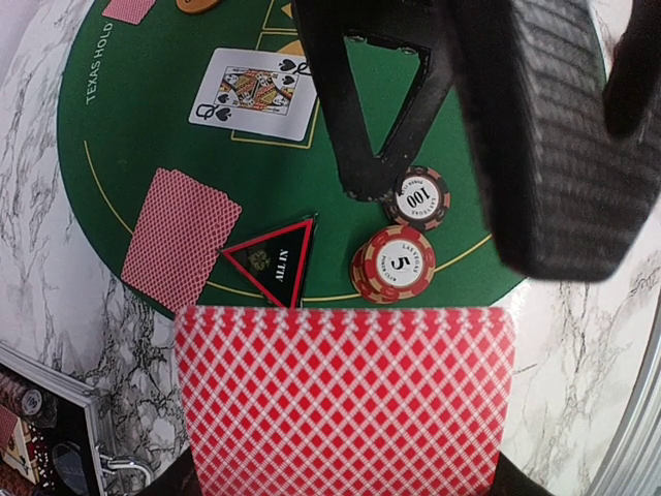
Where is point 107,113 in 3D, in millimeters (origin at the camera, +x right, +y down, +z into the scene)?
(-190, -118, 230)

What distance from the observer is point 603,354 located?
0.202 meters

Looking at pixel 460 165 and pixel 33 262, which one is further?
pixel 33 262

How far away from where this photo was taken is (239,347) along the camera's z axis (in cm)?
5.8

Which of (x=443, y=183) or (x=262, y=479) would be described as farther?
(x=443, y=183)

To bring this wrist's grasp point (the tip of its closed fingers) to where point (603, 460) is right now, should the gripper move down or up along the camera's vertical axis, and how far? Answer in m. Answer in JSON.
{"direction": "down", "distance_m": 0.122}

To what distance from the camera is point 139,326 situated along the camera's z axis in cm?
23.0

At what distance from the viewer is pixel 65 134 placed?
234 millimetres

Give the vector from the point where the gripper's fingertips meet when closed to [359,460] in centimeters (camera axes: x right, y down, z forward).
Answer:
(0.3, -1.5, -3.5)

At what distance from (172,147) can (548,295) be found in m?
0.283

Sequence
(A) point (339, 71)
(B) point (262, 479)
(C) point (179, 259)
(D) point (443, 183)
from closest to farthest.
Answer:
1. (B) point (262, 479)
2. (A) point (339, 71)
3. (D) point (443, 183)
4. (C) point (179, 259)

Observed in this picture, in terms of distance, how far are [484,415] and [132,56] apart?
0.330 m

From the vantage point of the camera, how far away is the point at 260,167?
21.9 cm

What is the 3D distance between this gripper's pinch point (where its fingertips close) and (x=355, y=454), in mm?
39

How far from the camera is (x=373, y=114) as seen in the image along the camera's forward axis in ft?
0.697

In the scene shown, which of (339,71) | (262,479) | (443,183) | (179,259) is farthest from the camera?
(179,259)

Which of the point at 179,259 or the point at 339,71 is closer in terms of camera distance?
the point at 339,71

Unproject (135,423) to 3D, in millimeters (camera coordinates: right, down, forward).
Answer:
(-166, 139, 232)

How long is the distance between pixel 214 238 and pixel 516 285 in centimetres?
20.2

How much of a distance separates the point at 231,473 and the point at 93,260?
24.8 centimetres

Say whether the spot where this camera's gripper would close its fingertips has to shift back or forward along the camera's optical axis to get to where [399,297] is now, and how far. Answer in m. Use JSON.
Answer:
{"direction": "forward", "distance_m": 0.100}

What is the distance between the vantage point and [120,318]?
0.232m

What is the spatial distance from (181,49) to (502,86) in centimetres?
28.3

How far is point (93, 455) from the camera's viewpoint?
0.660 feet

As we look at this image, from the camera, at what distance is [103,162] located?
0.230 meters

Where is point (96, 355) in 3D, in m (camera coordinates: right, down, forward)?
(-0.200, 0.084, 0.234)

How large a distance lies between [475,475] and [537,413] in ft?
0.671
